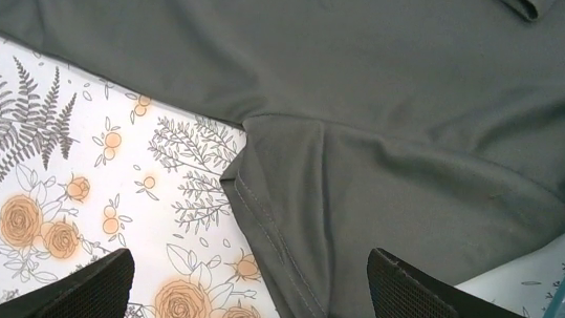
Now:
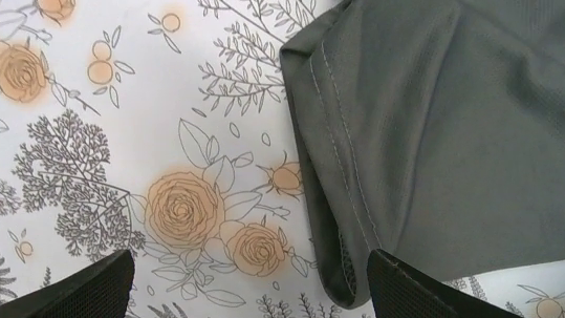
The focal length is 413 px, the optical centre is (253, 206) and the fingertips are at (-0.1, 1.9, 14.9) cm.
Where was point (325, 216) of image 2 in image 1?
[277, 290]
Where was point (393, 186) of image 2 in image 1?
[315, 253]
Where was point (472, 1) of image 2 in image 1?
[331, 118]
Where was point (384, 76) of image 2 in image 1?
[287, 179]
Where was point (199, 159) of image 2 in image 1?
[184, 268]
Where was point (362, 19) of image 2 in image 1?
[255, 150]
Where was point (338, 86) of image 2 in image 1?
[255, 195]
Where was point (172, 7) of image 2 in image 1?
[148, 173]
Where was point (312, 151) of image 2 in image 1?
[254, 244]
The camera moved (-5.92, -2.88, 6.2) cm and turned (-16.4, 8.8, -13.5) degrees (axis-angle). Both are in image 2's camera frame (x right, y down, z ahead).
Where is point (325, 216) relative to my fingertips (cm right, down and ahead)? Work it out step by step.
In image 1: (277, 290)
Lens distortion: small
Without the rotation = (277, 290) rotated by (16.4, -8.8, 13.5) degrees = (208, 167)
Parallax in x = 208 - 325 = -117 px
Pixels from centre = 208 - 253 = -45 px
Depth = (focal length × move right - pixels from centre × move ahead) / parallax = (413 × (-5.92) - (-45) × 6.2) / (-117) = (-2444.96 - (-279)) / (-117) = -2165.96 / (-117) = 18.5 cm
Right of the camera = (x - centre x) × depth / focal length = (325 - 253) × 18.5 / 413 = 3.2 cm
Down from the camera = (y - centre y) × depth / focal length = (216 - 206) × 18.5 / 413 = 0.4 cm
From the fingertips = (right, down, depth) - fingertips = (3.2, 0.4, 18.5) - (-0.1, 1.9, 14.9) = (3.3, -1.5, 3.6) cm
Between the fingers? no
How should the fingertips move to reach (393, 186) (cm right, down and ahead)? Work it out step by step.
In image 1: (315, 253)
Lens distortion: small
Without the rotation = (315, 253) rotated by (16.4, -8.8, 13.5) degrees = (253, 141)
Parallax in x = 253 - 393 = -140 px
Pixels from centre = 253 - 253 = 0 px
Depth = (focal length × move right - pixels from centre × move ahead) / parallax = (413 × (-5.92) - 0 × 6.2) / (-140) = (-2444.96 - 0) / (-140) = -2444.96 / (-140) = 17.5 cm
Right of the camera = (x - centre x) × depth / focal length = (393 - 253) × 17.5 / 413 = 5.9 cm
Down from the camera = (y - centre y) × depth / focal length = (186 - 206) × 17.5 / 413 = -0.8 cm
From the fingertips = (right, down, depth) - fingertips = (5.9, -0.8, 17.5) - (-0.1, 1.9, 14.9) = (6.0, -2.7, 2.6) cm
Between the fingers? no
